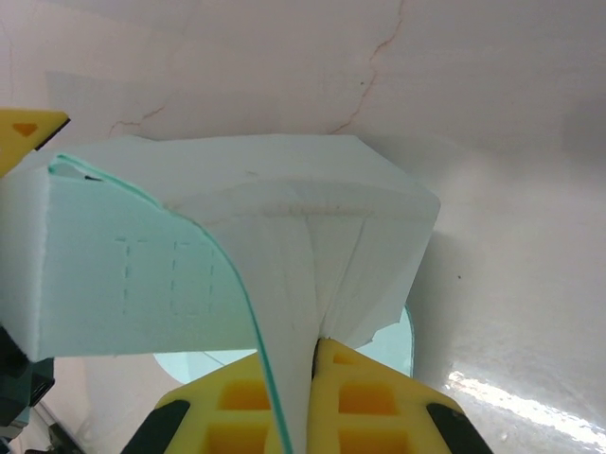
[request] Quick check: how far is the surface at column 470, row 255 from the surface at column 128, row 398?
A. 231 millimetres
B. 360 millimetres
[reply] B
[request] Range to the paper box near column 284, row 217?
A. 78 millimetres
B. 139 millimetres
[reply] A
[request] camera to the surface at column 44, row 432 distance pls
A. 569 millimetres
B. 2799 millimetres
C. 1646 millimetres
D. 968 millimetres
[reply] A
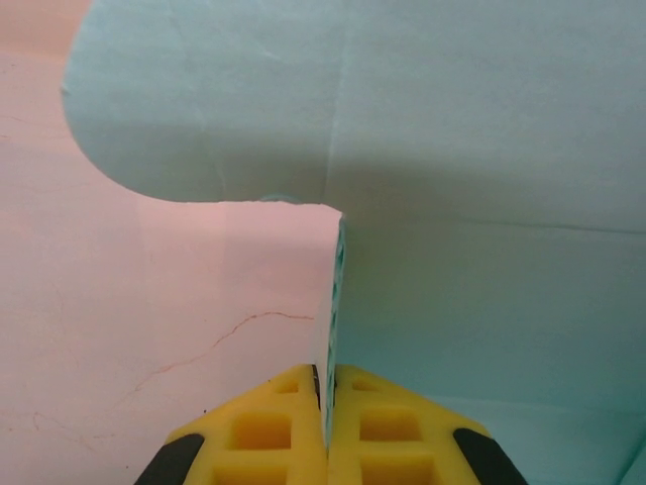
[request] Quick check: how far is the surface at column 78, row 421 from the surface at column 224, row 426?
A. 88 millimetres
B. 123 millimetres
[reply] B
[request] Range to the surface at column 51, row 125?
A. 64 millimetres
B. 304 millimetres
C. 181 millimetres
D. 108 millimetres
[reply] B
[request] camera to the surface at column 224, row 426 distance pls
A. 31 millimetres
B. 65 millimetres
C. 45 millimetres
D. 21 millimetres
[reply] B
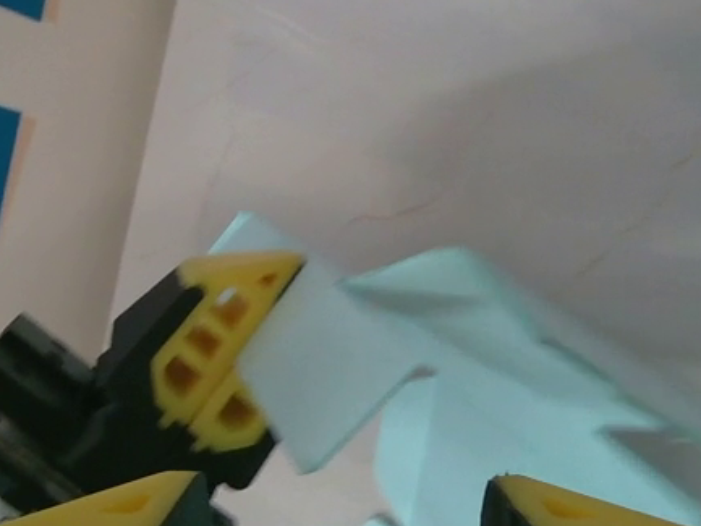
[request] Quick check: how far is the surface at column 169, row 507 from the surface at column 478, row 487?
A. 951 millimetres
B. 167 millimetres
C. 532 millimetres
D. 298 millimetres
[reply] D
[request] Range to the surface at column 478, row 487?
A. 743 millimetres
B. 343 millimetres
[reply] B
[request] camera to the surface at column 195, row 206 distance pls
A. 142 millimetres
B. 303 millimetres
C. 644 millimetres
D. 67 millimetres
[reply] C
